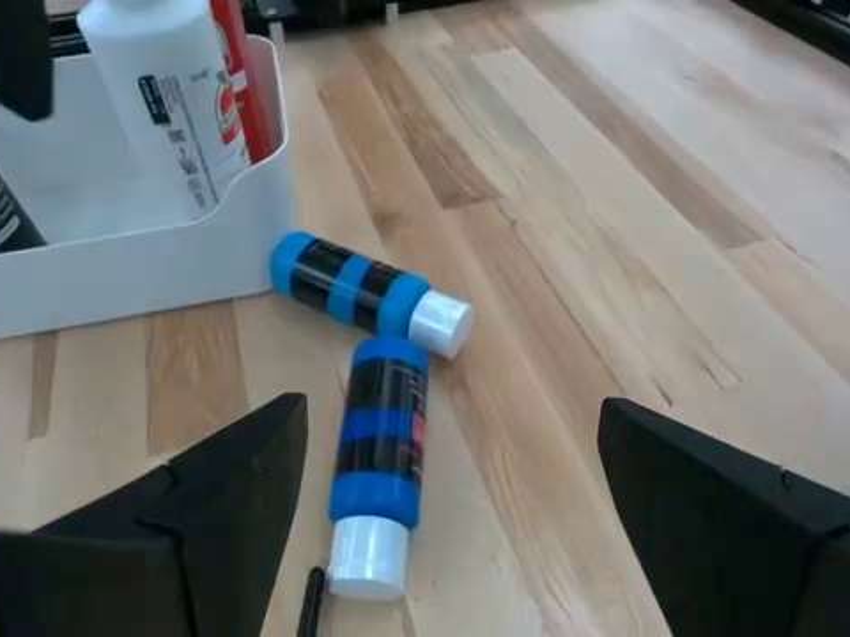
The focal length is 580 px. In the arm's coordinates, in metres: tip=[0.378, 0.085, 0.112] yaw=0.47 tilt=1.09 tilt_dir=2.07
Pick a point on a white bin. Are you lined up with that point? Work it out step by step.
White bin: at (100, 248)
Going straight down, the gripper lands at: (453, 612)
Error right in the image ≈ -0.151 m
Error up in the image ≈ 0.137 m
Image right, in the arm's axes = (cos(yaw), sin(yaw)) = (cos(0.47), sin(0.47)) = (0.892, 0.453)
Image up, in the arm's axes = (-sin(yaw), cos(yaw)) = (-0.453, 0.892)
Move = error right * image right + error up * image up = -0.151 * (0.892, 0.453) + 0.137 * (-0.453, 0.892) = (-0.197, 0.054) m
Goal = tip + move = (0.378, 0.085) + (-0.197, 0.054) = (0.181, 0.139) m
Distance to move = sqrt((-0.197)^2 + 0.054^2) = 0.204 m
Lined up (within 0.02 m)? 0.204 >= 0.02, so no
